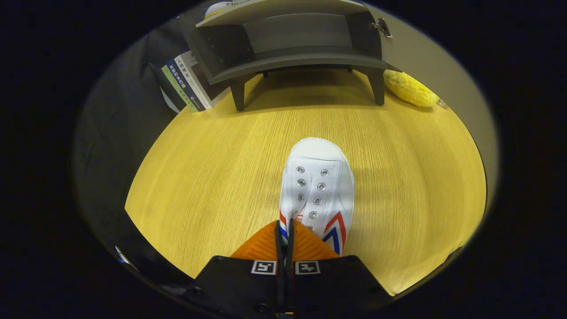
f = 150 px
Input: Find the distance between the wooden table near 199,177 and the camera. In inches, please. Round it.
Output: about 10 in
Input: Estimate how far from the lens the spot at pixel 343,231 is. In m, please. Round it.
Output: about 0.12 m
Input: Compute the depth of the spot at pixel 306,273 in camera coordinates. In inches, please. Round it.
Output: about 2 in
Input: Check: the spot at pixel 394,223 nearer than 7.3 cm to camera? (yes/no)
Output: no
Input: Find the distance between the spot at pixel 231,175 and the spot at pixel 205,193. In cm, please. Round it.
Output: about 6 cm
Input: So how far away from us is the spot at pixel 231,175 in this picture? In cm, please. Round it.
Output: about 23 cm
